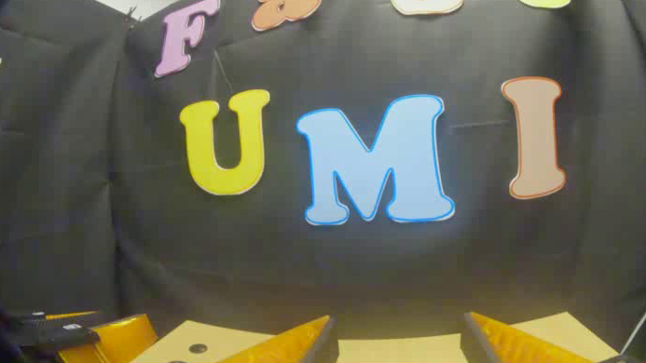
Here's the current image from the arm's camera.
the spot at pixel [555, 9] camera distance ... 50 centimetres
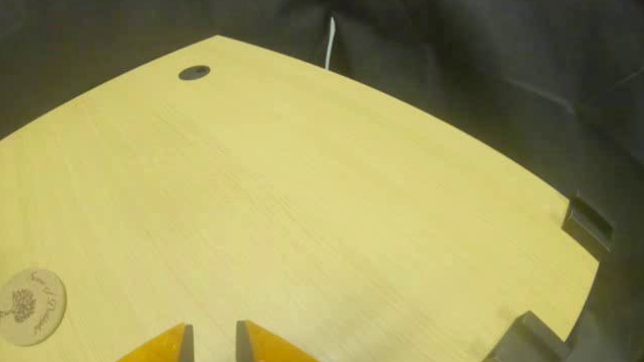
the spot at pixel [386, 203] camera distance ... 30 centimetres
